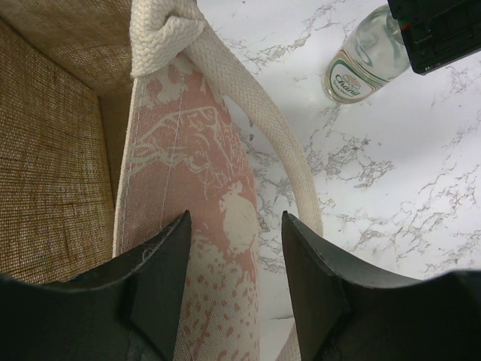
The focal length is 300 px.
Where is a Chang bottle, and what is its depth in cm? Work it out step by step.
Pixel: (371, 58)
Endpoints: (348, 36), (383, 86)
Size in pixels = √((383 - 348)² + (86 - 36)²) = 61 px
Physical size ≈ 6.0 cm
Distance = focal length · physical size / size in pixels = 300 · 6.0 / 61 = 29.5 cm
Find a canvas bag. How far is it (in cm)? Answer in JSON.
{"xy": [167, 82], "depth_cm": 11.9}
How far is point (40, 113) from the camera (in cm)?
23.0
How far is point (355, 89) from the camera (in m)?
0.318
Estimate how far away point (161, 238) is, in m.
0.110
